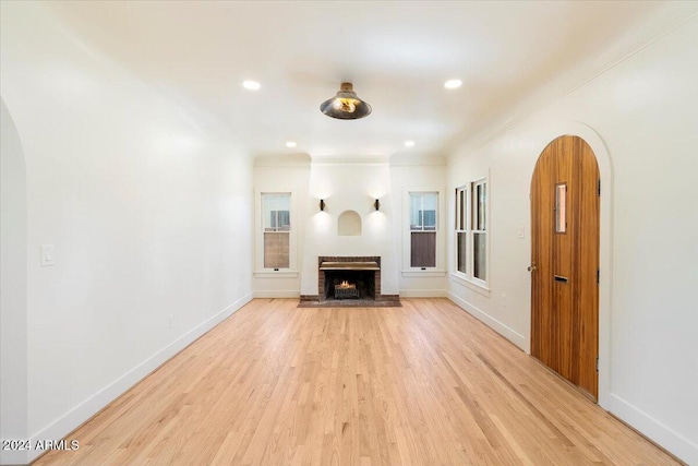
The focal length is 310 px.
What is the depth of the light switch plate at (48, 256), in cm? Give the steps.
Edges: (46, 244), (48, 266)
Actual size: about 13.3 cm
Apparent size = sqrt((48 - 46)^2 + (266 - 244)^2) = 22 px
Depth = focal length * actual size / apparent size = 310 * 13.3 / 22 = 187.4 cm
